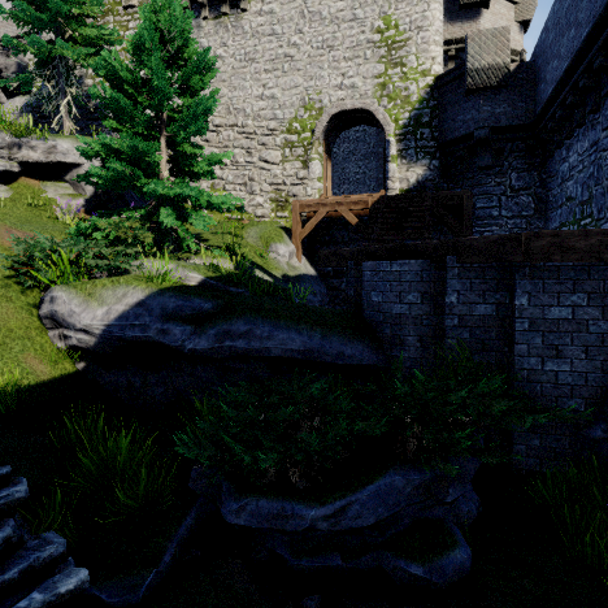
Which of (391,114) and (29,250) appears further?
(391,114)

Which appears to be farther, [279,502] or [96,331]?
[96,331]

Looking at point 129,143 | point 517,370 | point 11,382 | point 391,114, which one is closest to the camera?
point 517,370

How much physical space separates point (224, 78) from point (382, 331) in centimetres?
1587

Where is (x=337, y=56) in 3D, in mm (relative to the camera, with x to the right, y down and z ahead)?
(1380, -10126, 16702)

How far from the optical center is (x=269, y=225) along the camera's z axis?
15.7 metres

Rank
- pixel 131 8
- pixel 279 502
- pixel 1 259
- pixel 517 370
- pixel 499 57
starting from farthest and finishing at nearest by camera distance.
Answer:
pixel 131 8, pixel 499 57, pixel 1 259, pixel 517 370, pixel 279 502

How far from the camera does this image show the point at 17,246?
811 centimetres

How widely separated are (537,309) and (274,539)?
468 cm

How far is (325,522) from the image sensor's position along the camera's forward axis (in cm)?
433

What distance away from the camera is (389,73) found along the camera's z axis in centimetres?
1610

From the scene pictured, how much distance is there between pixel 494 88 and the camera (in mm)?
13798

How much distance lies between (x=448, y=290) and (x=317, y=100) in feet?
44.4

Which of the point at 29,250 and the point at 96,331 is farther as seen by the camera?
the point at 29,250

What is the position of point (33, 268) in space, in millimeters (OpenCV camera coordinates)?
(-5202, -696, 8246)

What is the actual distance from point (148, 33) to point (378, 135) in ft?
54.5

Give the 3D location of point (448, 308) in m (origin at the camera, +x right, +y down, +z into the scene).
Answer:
(2.31, 0.07, 6.51)

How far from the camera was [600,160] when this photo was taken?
907 centimetres

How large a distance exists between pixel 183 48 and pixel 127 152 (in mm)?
3305

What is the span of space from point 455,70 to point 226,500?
16.1m

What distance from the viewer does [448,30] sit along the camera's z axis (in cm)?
1911

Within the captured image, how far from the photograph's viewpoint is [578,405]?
578 cm

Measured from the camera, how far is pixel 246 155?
17.9 m
